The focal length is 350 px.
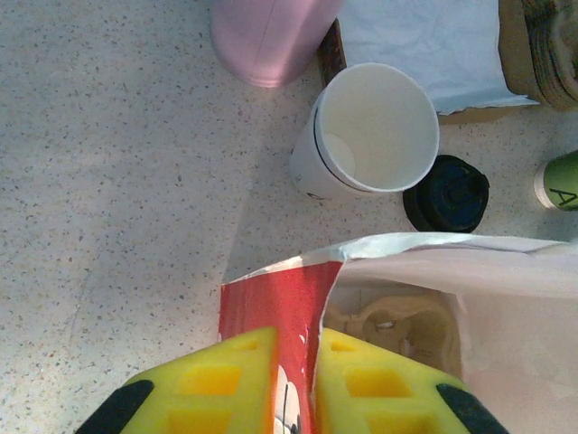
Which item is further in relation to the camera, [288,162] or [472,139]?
[472,139]

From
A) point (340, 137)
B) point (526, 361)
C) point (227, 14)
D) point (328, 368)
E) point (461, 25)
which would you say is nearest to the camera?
point (328, 368)

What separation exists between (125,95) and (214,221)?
0.138 metres

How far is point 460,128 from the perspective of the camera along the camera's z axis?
0.401m

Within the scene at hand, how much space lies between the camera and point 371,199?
36.4 centimetres

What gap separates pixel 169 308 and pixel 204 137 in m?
0.156

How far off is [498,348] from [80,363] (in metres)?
0.326

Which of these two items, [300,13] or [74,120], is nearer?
[300,13]

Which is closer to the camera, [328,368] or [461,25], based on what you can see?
[328,368]

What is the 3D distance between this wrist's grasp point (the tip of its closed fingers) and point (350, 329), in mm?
245

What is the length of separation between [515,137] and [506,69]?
0.083 m

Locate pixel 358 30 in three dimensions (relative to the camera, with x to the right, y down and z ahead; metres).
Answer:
(0.069, -0.186, 0.348)

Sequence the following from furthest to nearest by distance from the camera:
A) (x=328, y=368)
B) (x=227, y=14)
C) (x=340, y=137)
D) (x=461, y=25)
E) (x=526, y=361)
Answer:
(x=461, y=25) > (x=340, y=137) > (x=227, y=14) > (x=526, y=361) > (x=328, y=368)

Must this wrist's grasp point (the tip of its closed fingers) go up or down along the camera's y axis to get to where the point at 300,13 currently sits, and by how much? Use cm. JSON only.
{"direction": "up", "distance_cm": 17.3}

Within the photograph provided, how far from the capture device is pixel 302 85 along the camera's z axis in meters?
0.357

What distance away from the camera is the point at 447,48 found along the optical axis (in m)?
0.371

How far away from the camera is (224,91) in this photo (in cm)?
33.6

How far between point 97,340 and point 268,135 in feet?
0.769

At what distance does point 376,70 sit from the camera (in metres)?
0.234

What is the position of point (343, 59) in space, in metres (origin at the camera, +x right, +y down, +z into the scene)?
(0.049, -0.140, 0.311)

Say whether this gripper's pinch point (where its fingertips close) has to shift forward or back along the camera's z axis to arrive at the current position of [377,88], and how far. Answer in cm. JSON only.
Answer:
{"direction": "forward", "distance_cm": 15.1}

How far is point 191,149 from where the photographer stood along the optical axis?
0.322 meters

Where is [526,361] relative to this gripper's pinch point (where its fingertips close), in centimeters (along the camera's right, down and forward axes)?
(16.2, 6.5, 14.6)

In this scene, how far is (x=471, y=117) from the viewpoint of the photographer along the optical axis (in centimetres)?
37.3

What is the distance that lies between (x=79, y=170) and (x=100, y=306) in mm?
116

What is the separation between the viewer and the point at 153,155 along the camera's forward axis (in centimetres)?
31.3

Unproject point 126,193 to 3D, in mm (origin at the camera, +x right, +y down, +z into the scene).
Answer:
(-141, -20, 304)
